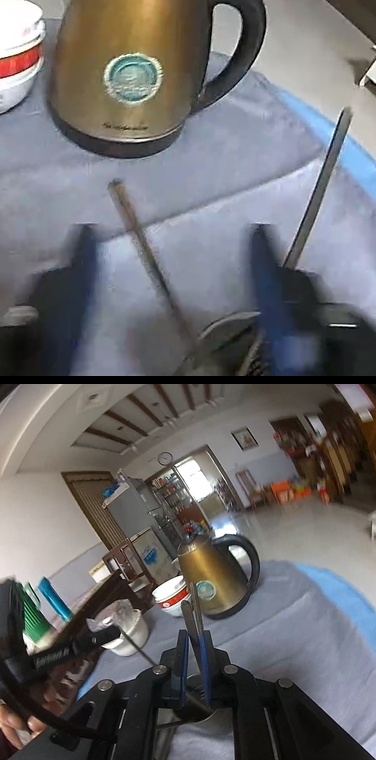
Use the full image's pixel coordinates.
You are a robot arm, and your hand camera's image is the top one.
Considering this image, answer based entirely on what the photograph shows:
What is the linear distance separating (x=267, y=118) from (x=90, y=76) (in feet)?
0.861

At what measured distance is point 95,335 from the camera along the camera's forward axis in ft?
1.042

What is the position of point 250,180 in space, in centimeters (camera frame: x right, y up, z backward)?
(6.9, 0.8, -46.9)

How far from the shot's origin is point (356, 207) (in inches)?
18.40

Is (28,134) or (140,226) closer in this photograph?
(140,226)

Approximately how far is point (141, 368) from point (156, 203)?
0.167 meters

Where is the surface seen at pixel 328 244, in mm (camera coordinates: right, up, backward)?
(147, -63, -432)

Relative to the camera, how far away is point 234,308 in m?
0.361

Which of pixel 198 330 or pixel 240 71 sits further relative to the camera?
pixel 240 71

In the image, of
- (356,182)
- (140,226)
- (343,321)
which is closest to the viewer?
(343,321)

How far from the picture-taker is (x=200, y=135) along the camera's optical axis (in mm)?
499

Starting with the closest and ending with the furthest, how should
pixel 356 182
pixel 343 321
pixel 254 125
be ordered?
pixel 343 321 < pixel 356 182 < pixel 254 125

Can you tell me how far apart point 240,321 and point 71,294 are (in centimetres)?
17.3

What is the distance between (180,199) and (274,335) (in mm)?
350

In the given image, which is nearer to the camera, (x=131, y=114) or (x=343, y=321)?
(x=343, y=321)

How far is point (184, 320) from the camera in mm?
344

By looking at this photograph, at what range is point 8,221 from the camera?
0.362 meters

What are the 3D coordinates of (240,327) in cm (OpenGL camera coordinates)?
(3.2, -8.4, -24.8)

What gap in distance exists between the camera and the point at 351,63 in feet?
6.835

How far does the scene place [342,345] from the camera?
75 mm

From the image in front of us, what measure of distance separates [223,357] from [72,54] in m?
0.297

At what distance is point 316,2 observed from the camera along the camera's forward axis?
8.606 feet

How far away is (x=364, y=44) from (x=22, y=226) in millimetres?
2479
